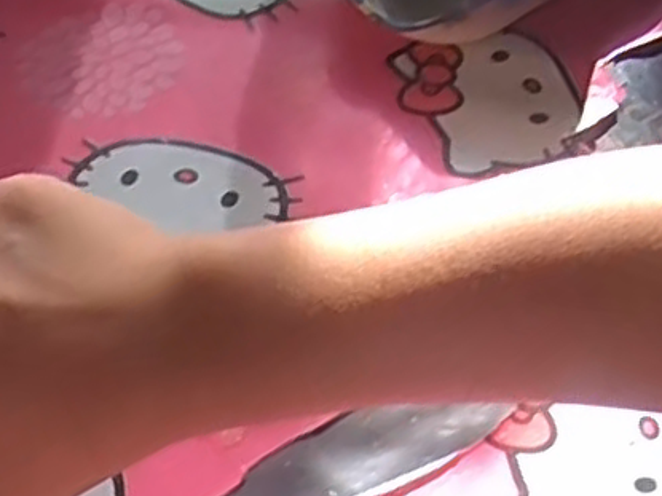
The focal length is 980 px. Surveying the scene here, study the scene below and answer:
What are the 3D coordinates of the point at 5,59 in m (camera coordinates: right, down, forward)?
(-0.137, -0.080, 0.411)

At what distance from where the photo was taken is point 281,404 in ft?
0.815

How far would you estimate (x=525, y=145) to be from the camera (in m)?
0.400

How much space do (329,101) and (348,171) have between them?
0.039m

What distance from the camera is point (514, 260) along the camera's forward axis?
24.0cm

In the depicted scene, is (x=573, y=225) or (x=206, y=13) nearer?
(x=573, y=225)

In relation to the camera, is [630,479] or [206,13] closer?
[630,479]

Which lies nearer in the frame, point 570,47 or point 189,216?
point 189,216

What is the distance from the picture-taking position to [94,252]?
0.848 ft

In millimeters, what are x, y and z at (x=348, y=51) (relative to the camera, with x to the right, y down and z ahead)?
(8, -86, 424)

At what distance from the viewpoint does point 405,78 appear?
419 millimetres

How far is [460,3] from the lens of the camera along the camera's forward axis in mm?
410

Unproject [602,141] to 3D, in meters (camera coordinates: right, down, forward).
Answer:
(0.114, -0.045, 0.407)

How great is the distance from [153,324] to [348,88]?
19.4cm

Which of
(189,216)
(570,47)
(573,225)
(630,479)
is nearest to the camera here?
(573,225)

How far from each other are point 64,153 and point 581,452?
8.84 inches

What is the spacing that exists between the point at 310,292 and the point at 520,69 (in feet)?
0.725

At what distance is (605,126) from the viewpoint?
409 millimetres

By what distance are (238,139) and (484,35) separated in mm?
116

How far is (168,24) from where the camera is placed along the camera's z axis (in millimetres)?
429

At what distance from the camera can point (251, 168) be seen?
388 mm

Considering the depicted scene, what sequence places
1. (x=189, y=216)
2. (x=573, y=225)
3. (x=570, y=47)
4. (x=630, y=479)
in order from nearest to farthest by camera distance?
(x=573, y=225) → (x=630, y=479) → (x=189, y=216) → (x=570, y=47)
